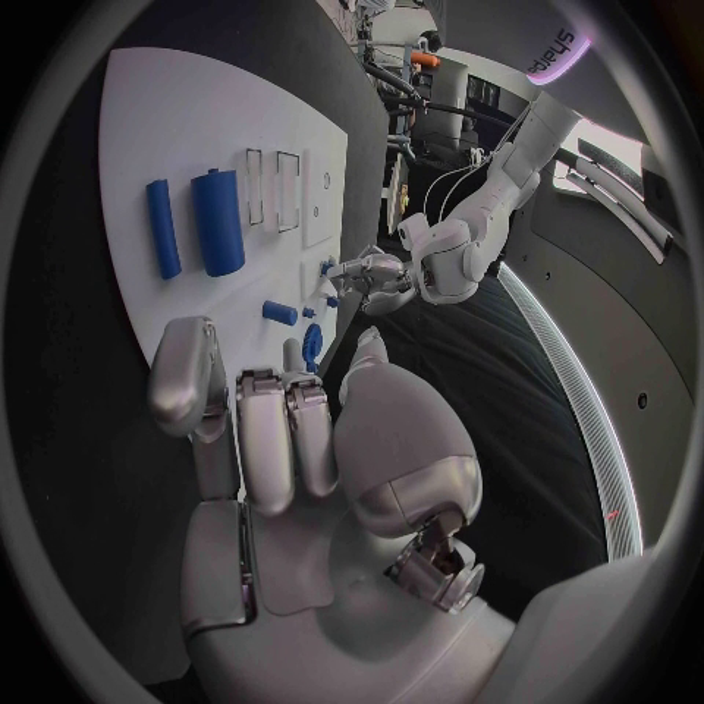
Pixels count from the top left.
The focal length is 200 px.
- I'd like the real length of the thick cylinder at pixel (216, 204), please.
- 2.3 inches.
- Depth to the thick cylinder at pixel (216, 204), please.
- 3.8 inches.
